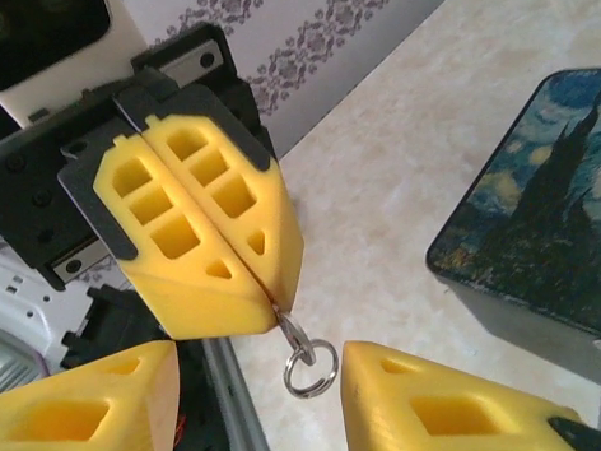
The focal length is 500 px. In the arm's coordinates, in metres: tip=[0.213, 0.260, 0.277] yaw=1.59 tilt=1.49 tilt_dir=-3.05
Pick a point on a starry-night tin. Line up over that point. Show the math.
Starry-night tin: at (544, 191)
Spot straight below the gripper: below the image
Gap right in the image ≈ 0.079 m
Gap up in the image ≈ 0.187 m
Image right, in the arm's axes = (cos(yaw), sin(yaw)) = (cos(1.59), sin(1.59)) = (-0.019, 1.000)
Image up, in the arm's axes = (-sin(yaw), cos(yaw)) = (-1.000, -0.019)
Move = gap right * image right + gap up * image up = 0.079 * (-0.019, 1.000) + 0.187 * (-1.000, -0.019) = (-0.189, 0.075) m
Target = tip + move = (0.213, 0.260) + (-0.189, 0.075) = (0.024, 0.335) m
Distance to move = sqrt((-0.189)^2 + 0.075^2) = 0.203 m
Lined up already (within 0.02 m)? 0.203 >= 0.02, so no
